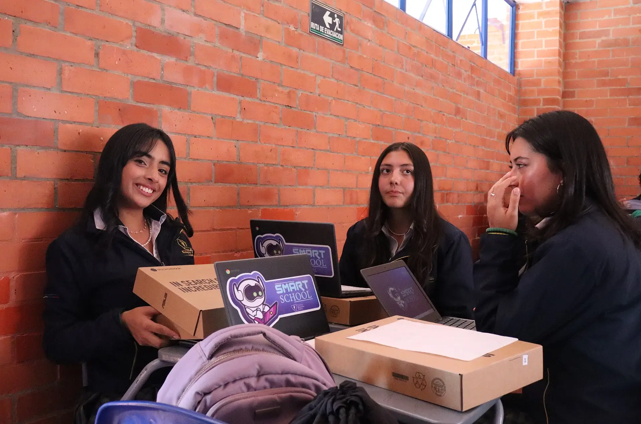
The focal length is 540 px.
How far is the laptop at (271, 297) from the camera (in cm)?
140.5
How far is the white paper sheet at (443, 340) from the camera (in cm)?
118.9
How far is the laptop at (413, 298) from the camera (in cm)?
164.9
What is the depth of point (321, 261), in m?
1.716
